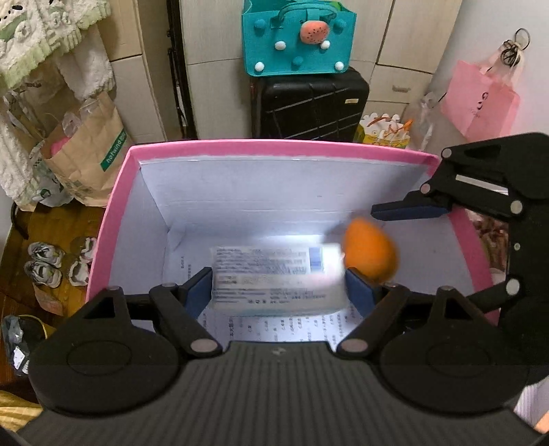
distance camera to the white tissue pack seen at (274,278) (centimeters) = 13.2
farther from lens, the brown paper bag seen at (85,151) or the sponge seen at (370,254) = brown paper bag
dist the teal felt bag seen at (295,37) to the sponge seen at (370,254) (centimeters) = 58.8
the pink bag seen at (480,96) depth from viewpoint (centimeters) = 60.4
the pink box seen at (274,147) camera depth (centimeters) = 14.0
the teal felt bag seen at (295,37) depth value (centimeters) = 52.2
